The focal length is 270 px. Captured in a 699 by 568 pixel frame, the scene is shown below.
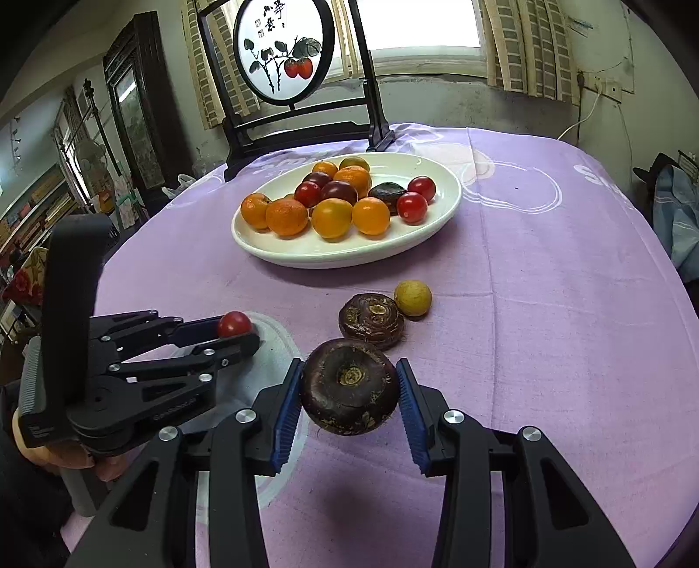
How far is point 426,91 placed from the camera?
78.0cm

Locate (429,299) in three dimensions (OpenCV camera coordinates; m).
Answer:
(0.053, 0.001, 0.179)

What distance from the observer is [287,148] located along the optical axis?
50.6cm

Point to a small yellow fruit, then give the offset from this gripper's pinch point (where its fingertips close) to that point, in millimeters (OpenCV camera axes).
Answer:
[413, 298], offset (40, -36, 46)

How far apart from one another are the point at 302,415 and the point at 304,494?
5.0cm

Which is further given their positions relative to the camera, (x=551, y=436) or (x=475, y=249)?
(x=475, y=249)

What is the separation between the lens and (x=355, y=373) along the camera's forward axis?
0.353 ft

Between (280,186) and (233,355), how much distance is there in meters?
0.27

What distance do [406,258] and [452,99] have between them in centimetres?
96.1

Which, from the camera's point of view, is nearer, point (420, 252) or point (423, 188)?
point (420, 252)

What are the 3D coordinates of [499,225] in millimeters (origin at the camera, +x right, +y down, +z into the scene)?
(149, -72, 235)

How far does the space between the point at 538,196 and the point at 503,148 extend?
175mm

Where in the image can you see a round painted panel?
(284, 52)

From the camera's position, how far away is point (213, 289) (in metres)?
0.25

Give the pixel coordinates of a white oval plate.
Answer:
(305, 253)

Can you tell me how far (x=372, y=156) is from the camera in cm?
35.5

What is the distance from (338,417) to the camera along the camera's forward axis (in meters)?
0.10

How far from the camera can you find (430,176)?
0.30m

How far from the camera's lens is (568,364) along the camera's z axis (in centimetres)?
13.0

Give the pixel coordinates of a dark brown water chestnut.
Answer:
[349, 386]

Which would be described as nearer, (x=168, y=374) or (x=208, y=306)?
(x=168, y=374)
